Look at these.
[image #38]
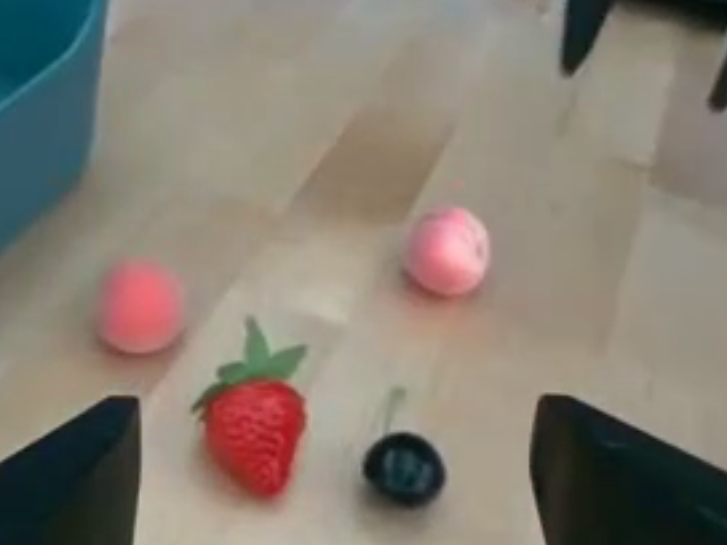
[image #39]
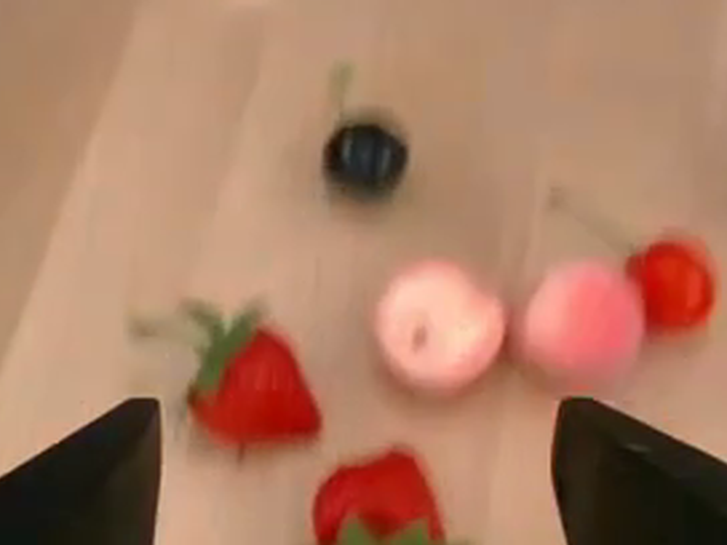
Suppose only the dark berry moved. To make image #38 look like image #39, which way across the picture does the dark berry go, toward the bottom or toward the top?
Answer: toward the top
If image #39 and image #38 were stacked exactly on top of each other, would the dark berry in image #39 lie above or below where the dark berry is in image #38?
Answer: above
